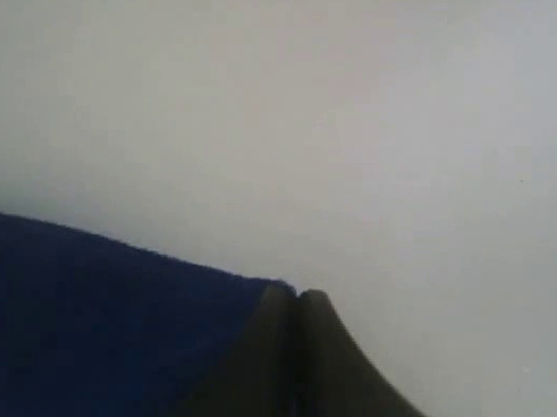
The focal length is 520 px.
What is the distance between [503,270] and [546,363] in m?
0.06

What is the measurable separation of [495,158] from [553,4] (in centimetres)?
16.5

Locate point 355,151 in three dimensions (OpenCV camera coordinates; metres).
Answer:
(0.047, -0.035, 0.319)

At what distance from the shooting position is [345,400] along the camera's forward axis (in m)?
0.07

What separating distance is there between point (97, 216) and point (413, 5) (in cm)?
26.2

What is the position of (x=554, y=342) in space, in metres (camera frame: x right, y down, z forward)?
(0.166, 0.081, 0.315)

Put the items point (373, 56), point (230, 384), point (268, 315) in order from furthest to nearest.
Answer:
1. point (373, 56)
2. point (268, 315)
3. point (230, 384)

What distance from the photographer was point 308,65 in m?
0.33

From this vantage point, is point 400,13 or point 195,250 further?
point 400,13

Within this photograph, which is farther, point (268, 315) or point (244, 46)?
point (244, 46)

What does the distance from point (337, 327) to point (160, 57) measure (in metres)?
0.25

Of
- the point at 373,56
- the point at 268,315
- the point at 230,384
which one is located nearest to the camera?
the point at 230,384

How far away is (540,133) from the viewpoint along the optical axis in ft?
1.20

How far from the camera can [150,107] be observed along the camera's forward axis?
29.1 cm

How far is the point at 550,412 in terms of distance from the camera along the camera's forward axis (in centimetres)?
30.0

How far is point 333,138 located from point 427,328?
0.406 feet

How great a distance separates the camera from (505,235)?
0.33 m

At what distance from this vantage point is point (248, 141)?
0.988 ft

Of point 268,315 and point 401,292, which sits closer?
point 268,315

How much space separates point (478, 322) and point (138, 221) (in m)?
0.20

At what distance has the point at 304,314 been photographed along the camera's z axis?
0.10 meters

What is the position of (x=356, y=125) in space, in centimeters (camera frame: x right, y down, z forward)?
(4.9, -5.2, 32.5)

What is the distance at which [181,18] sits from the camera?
0.31m
